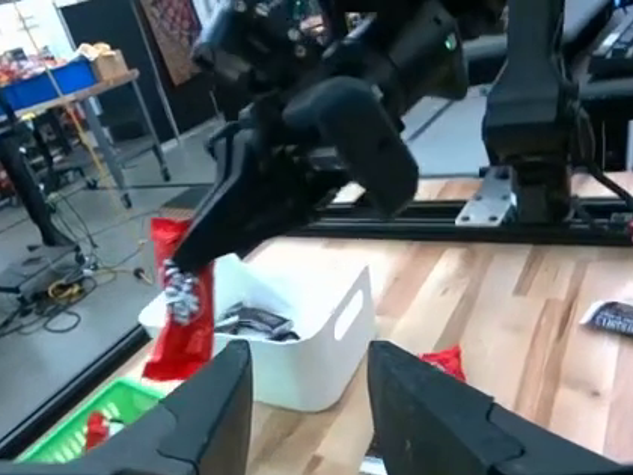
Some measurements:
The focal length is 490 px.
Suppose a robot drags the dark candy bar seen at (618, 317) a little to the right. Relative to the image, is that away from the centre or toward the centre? away from the centre
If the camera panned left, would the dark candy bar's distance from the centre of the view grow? yes
